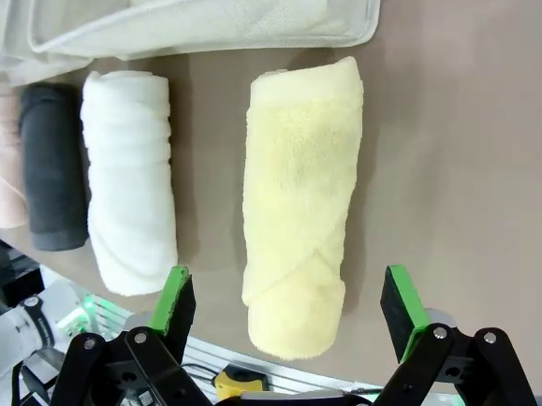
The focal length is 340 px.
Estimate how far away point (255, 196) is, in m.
0.227
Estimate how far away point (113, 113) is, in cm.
25.1
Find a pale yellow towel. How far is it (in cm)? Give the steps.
Position in the image: (300, 192)
Opposite edges: (242, 205), (349, 210)
Span in pixels = √((349 - 242)² + (210 - 205)²) = 107 px
Real span ≈ 7.4 cm
Depth = focal length · real span / span in pixels = 340 · 7.4 / 107 = 23.5 cm
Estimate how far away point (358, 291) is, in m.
0.291
